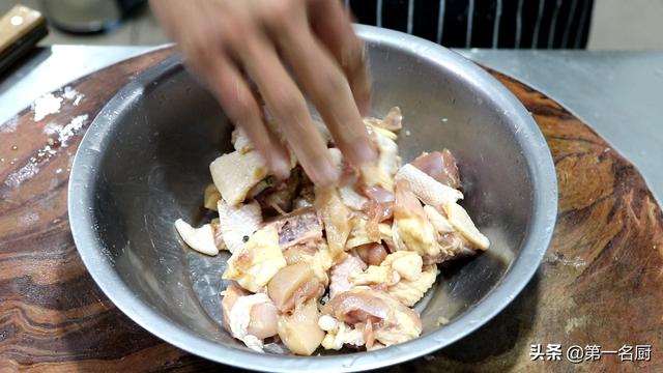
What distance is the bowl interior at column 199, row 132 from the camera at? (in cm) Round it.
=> 69 centimeters
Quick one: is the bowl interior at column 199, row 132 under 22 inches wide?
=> Yes
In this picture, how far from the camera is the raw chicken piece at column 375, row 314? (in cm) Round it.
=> 59 centimeters
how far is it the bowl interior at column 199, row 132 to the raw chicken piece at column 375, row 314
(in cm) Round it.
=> 18 centimeters
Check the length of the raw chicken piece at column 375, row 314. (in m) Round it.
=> 0.05 meters
